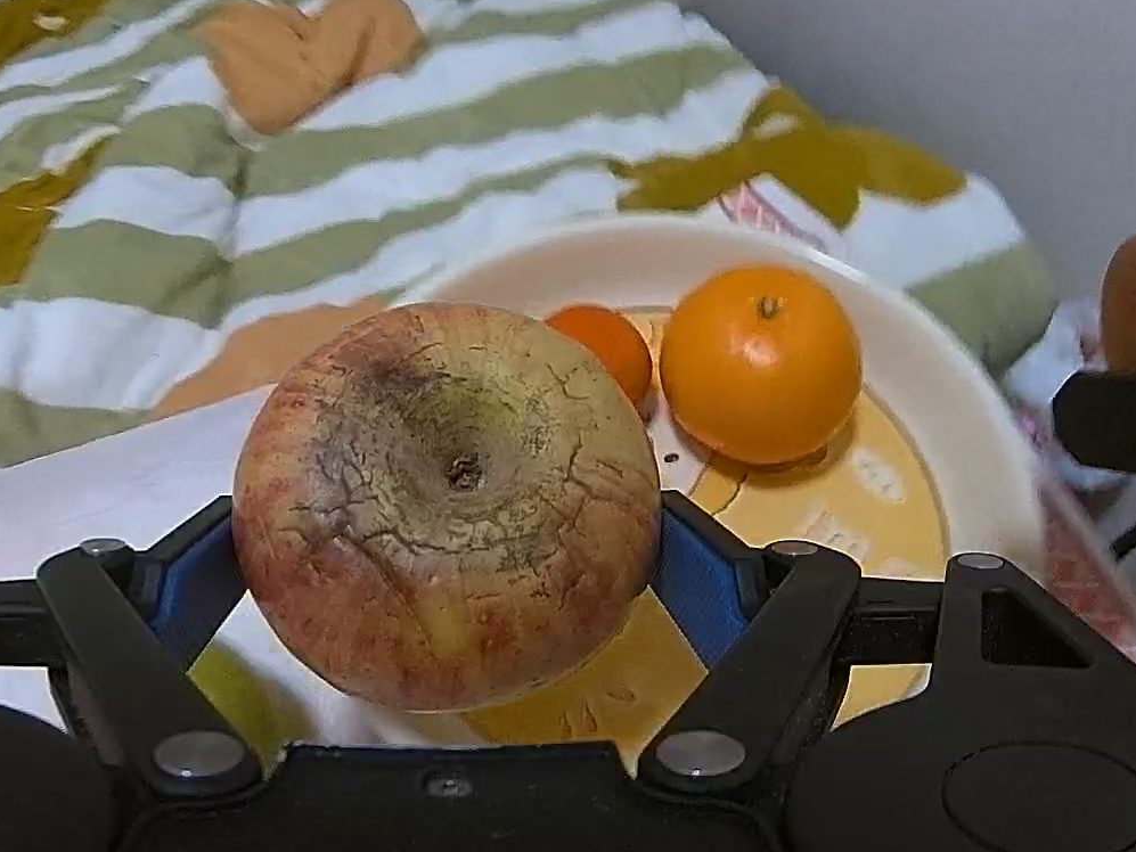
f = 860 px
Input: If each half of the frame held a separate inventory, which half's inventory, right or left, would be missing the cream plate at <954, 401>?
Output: left
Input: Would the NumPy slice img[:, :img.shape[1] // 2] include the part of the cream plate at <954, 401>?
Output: no
